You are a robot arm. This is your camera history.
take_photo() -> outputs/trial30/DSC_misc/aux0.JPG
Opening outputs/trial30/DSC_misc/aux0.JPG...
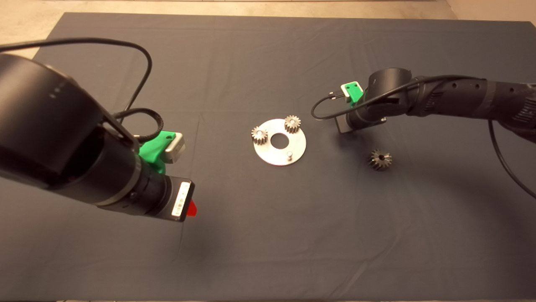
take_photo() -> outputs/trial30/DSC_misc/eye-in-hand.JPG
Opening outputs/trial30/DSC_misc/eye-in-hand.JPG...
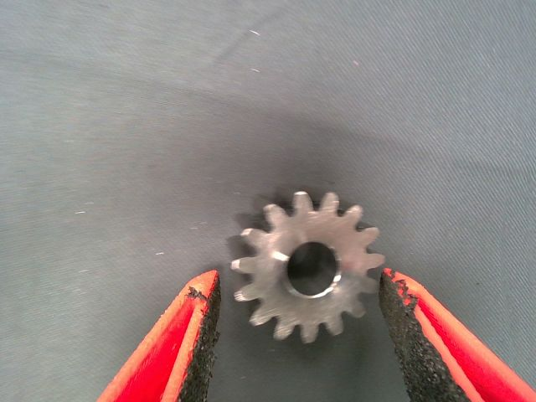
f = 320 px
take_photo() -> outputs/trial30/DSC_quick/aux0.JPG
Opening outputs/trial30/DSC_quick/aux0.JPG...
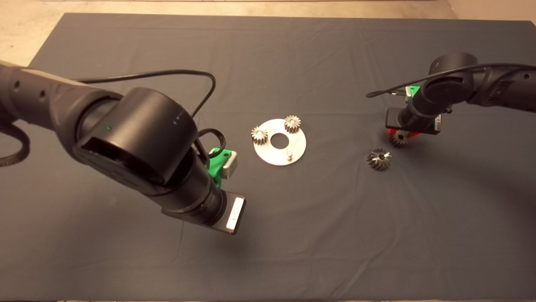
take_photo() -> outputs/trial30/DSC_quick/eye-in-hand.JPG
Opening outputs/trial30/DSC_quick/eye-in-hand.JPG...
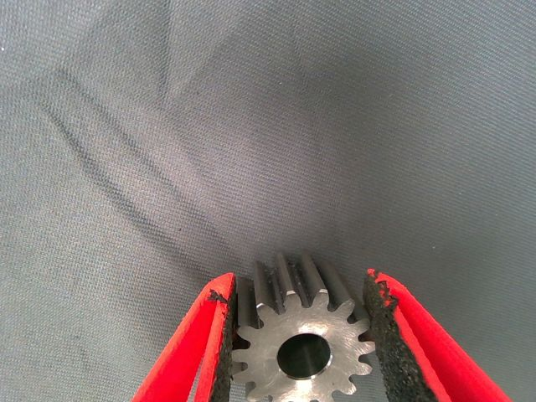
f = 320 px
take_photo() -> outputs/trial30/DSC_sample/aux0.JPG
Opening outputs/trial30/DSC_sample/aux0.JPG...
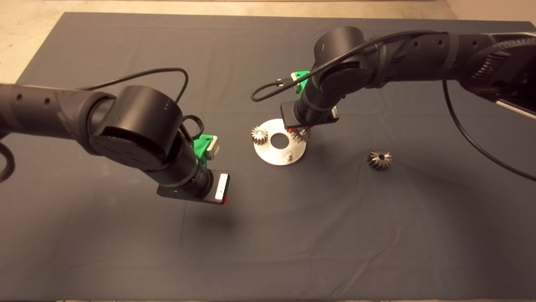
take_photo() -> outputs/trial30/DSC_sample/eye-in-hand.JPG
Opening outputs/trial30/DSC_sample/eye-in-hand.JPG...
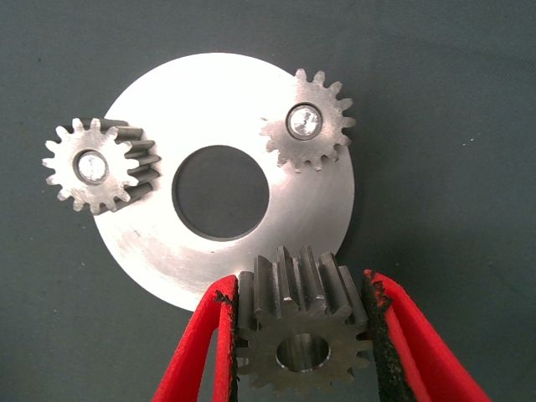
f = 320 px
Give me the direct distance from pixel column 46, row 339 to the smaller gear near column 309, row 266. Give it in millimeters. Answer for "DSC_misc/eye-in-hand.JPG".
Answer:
The 3D distance between pixel column 46, row 339 and the smaller gear near column 309, row 266 comes to 91 millimeters.
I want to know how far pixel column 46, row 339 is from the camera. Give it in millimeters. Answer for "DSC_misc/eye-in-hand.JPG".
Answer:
The camera is separated from pixel column 46, row 339 by 106 millimeters.
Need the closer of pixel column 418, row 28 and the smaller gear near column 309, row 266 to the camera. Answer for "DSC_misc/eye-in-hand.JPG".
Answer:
Between pixel column 418, row 28 and the smaller gear near column 309, row 266, the one closer to the camera is the smaller gear near column 309, row 266.
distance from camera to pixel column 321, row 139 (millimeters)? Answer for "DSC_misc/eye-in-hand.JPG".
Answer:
As far as I can tell, pixel column 321, row 139 is 116 millimeters from the camera.
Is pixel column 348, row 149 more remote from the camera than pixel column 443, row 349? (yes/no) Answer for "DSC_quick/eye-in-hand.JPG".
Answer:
Yes
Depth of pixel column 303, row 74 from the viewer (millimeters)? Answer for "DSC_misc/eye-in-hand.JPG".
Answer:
Pixel column 303, row 74 lies at roughly 112 millimeters from the camera.
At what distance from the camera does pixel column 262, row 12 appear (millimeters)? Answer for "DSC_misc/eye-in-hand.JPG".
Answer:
The image puts pixel column 262, row 12 at a depth of 106 millimeters.
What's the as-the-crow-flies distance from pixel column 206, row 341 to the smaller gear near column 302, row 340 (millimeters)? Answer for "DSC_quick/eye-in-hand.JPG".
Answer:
Measured point to point, pixel column 206, row 341 and the smaller gear near column 302, row 340 are 30 millimeters apart.
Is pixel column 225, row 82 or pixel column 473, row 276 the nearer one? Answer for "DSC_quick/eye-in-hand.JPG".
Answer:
Of pixel column 473, row 276 and pixel column 225, row 82, the one nearer the lens is pixel column 225, row 82.
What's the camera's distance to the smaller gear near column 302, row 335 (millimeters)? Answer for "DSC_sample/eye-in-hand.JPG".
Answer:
The smaller gear near column 302, row 335 appears at a camera distance of 90 millimeters.
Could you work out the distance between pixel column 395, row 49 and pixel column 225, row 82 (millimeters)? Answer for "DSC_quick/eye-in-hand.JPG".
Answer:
Straight-line distance, pixel column 395, row 49 to pixel column 225, row 82: 51 millimeters.
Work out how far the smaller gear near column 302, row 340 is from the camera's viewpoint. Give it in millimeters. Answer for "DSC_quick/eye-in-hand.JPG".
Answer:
From the lens, the smaller gear near column 302, row 340 is about 89 millimeters away.
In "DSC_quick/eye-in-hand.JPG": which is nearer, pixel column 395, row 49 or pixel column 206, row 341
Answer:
Comparing pixel column 395, row 49 with pixel column 206, row 341, the nearer to the camera is pixel column 206, row 341.
